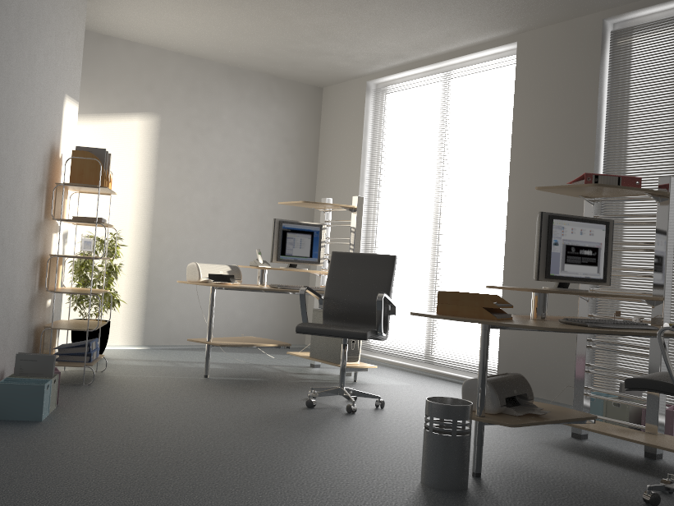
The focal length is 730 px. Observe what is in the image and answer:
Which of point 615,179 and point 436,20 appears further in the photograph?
point 436,20

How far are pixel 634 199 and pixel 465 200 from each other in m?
2.51

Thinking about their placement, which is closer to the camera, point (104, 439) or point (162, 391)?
point (104, 439)

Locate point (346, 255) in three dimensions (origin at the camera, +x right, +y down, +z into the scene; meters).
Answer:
(0.07, 0.01, 5.29)

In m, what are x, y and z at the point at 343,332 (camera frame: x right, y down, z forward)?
(0.04, 0.50, 4.65)

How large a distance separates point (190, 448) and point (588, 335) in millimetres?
2454

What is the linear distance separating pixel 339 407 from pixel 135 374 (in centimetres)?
170

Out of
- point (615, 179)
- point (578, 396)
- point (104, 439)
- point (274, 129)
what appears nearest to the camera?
point (104, 439)

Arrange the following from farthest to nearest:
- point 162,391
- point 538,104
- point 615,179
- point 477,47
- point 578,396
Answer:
point 477,47 → point 538,104 → point 162,391 → point 578,396 → point 615,179

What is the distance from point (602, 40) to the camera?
5.50 metres

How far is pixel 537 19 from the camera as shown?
18.9ft

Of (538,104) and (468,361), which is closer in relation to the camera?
(538,104)

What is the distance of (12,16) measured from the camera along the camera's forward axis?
3899mm

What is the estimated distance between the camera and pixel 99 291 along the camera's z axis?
532 cm

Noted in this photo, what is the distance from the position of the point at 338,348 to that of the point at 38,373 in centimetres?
257

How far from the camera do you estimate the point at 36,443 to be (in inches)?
134

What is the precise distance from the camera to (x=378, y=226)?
752 cm

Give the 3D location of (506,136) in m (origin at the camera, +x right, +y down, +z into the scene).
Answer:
(1.44, -0.99, 6.25)

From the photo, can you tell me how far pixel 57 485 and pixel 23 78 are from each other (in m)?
2.49

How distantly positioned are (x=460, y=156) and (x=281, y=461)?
4.00m

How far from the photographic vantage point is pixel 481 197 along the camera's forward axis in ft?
21.6

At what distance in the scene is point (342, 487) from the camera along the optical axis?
3.11 m

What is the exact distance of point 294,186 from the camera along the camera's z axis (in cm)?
818
